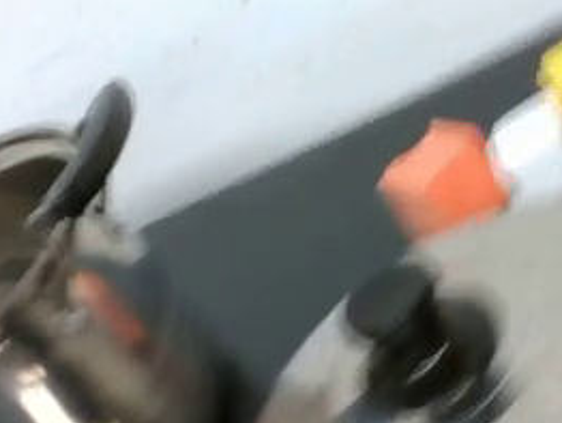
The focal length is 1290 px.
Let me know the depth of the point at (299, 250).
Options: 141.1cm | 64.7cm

64.7cm

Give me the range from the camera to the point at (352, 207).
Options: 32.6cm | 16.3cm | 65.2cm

65.2cm

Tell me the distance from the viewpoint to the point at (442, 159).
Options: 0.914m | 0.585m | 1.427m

0.585m

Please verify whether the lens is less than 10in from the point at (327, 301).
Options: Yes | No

No

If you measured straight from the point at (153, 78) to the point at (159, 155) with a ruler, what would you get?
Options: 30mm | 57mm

57mm

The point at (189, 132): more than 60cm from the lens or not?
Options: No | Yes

Yes

